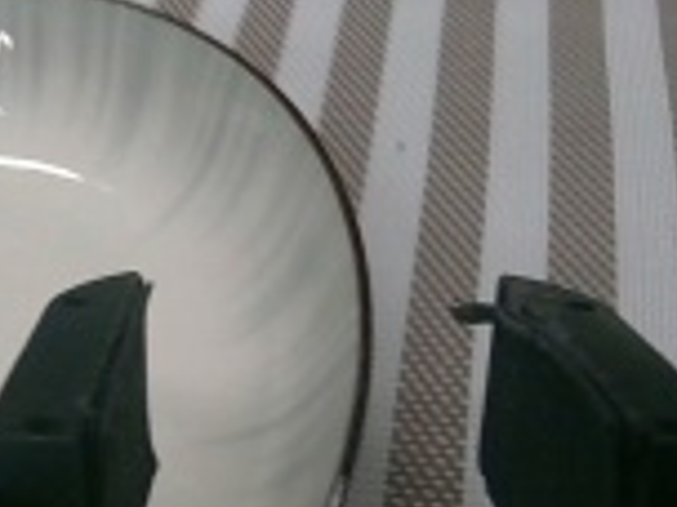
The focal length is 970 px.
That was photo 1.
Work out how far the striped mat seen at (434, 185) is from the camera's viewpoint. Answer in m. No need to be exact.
0.18 metres.
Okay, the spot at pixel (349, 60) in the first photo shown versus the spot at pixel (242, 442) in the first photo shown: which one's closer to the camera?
The spot at pixel (242, 442) in the first photo shown.
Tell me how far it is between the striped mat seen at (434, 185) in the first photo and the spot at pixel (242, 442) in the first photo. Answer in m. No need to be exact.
0.06 metres.
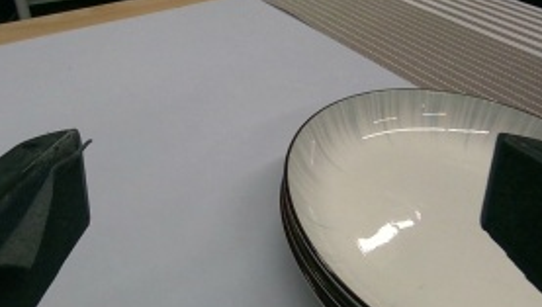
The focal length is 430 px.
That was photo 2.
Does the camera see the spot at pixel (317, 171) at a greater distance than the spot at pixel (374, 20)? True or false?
False.
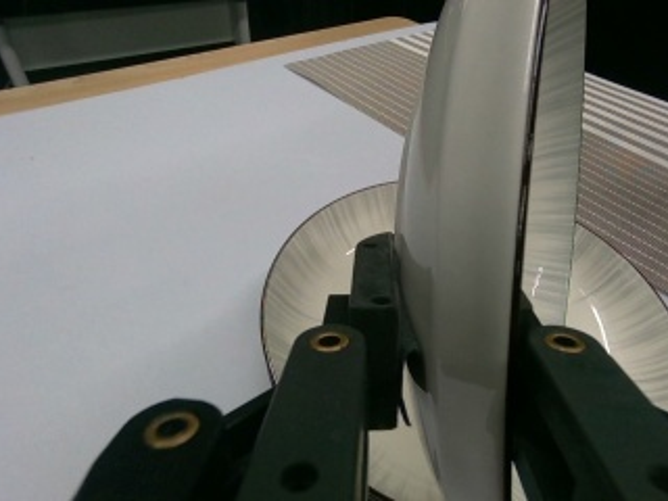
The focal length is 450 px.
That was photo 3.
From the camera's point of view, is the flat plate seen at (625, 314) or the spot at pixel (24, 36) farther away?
The spot at pixel (24, 36).
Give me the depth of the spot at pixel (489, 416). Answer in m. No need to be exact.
0.07 metres.
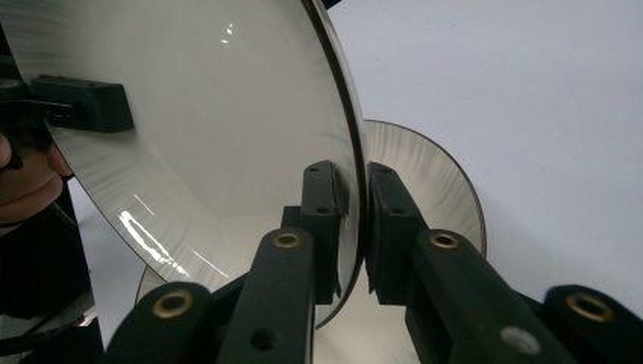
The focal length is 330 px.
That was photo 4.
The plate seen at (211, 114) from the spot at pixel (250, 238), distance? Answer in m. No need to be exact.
0.06 metres.
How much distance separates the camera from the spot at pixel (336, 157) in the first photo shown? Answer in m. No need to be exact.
0.19 metres.
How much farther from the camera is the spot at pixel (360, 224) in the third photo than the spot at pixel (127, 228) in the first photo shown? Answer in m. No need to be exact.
0.06 metres.
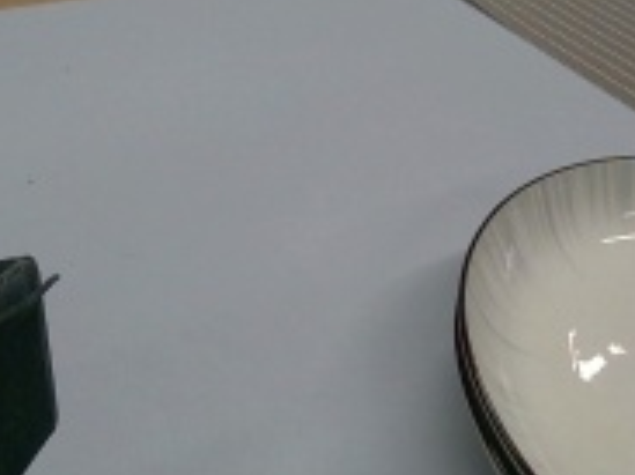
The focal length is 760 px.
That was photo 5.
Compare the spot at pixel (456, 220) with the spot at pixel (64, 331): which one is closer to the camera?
The spot at pixel (64, 331).
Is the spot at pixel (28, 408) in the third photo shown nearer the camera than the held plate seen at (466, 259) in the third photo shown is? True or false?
False.
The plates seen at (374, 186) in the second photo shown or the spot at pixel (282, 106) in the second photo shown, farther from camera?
The spot at pixel (282, 106) in the second photo shown.
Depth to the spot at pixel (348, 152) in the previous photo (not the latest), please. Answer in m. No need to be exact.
0.10 metres.
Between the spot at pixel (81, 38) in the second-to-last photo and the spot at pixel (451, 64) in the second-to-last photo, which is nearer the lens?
The spot at pixel (81, 38) in the second-to-last photo.
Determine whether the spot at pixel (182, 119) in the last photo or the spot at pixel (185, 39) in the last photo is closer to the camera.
The spot at pixel (182, 119) in the last photo.
